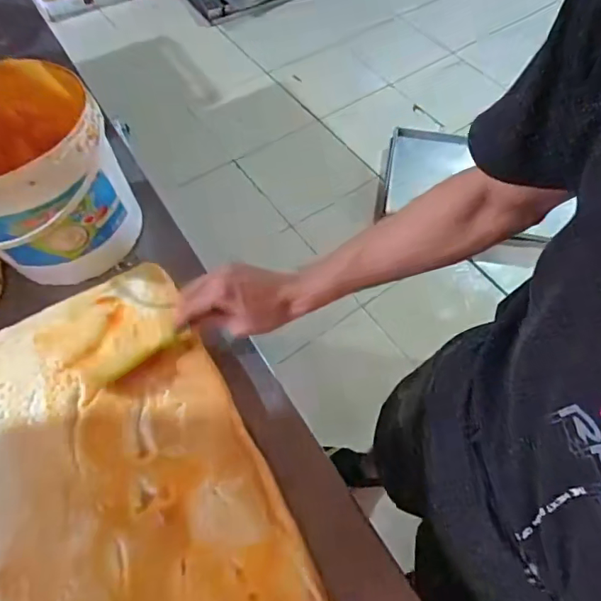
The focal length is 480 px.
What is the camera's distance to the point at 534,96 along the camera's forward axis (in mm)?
281

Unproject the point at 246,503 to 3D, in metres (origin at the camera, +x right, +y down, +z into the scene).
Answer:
(-0.047, 0.191, 0.498)

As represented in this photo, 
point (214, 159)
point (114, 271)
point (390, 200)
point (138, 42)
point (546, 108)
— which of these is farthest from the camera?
point (138, 42)

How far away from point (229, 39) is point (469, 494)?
8.675 feet

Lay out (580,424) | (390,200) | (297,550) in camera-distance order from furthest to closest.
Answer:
(390,200)
(297,550)
(580,424)

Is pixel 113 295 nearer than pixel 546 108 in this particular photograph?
No

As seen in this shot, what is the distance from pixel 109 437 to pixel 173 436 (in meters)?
0.063

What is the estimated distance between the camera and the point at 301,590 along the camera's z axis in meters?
0.460

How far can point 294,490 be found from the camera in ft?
1.678

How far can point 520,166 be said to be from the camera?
1.046 feet

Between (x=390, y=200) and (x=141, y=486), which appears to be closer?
(x=141, y=486)

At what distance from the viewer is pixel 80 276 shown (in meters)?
0.657

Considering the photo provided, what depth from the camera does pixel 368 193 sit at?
1.813 m

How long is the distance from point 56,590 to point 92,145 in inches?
16.40

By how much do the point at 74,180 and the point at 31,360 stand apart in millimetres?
205

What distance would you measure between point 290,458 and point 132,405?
17.4cm

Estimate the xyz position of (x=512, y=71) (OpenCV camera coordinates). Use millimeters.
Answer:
(1142, -1236, 2353)

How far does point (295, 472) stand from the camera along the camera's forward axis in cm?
52.2

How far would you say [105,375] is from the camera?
0.563 m

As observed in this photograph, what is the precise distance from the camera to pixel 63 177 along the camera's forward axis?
503 mm

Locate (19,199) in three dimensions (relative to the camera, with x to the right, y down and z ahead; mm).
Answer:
(-270, -103, 501)

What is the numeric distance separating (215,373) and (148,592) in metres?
0.196

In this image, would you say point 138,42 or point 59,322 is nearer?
point 59,322
